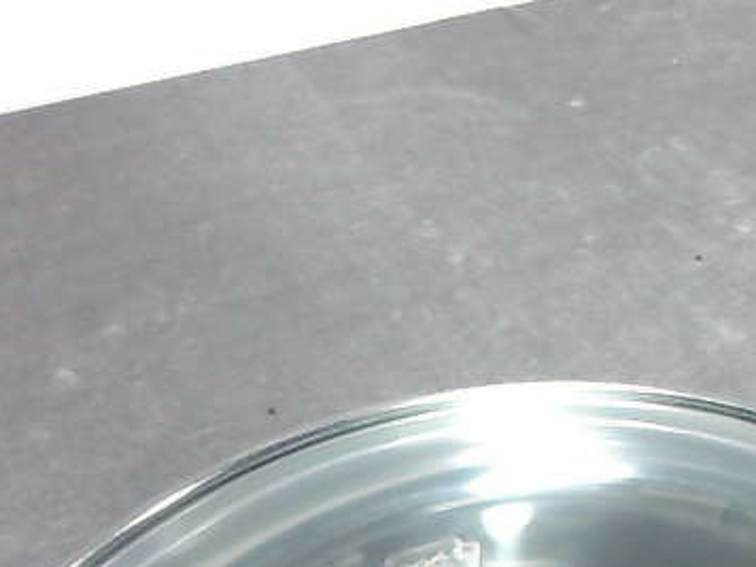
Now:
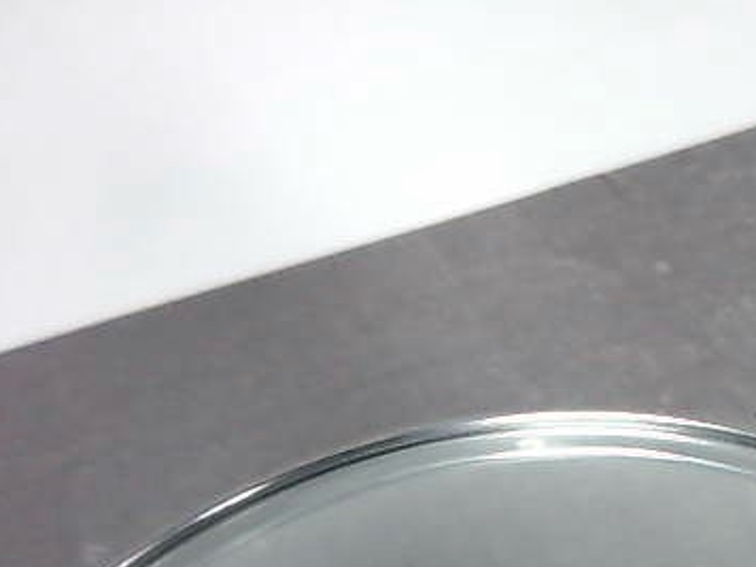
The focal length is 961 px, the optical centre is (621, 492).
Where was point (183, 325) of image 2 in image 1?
out of view
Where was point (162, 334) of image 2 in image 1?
out of view
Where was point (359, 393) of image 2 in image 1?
[207, 224]
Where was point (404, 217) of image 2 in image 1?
[263, 36]
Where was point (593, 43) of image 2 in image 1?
out of view
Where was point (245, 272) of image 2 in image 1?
[60, 90]
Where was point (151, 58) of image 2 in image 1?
out of view
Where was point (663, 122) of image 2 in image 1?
out of view
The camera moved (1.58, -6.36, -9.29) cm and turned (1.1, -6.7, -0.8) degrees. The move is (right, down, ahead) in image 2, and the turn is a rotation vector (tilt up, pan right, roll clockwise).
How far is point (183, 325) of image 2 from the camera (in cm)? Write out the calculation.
In image 1: out of view, so can't triangulate
Estimated depth ~ 63.3 cm
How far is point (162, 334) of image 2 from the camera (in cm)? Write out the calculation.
In image 1: out of view, so can't triangulate
Estimated depth ~ 62.6 cm
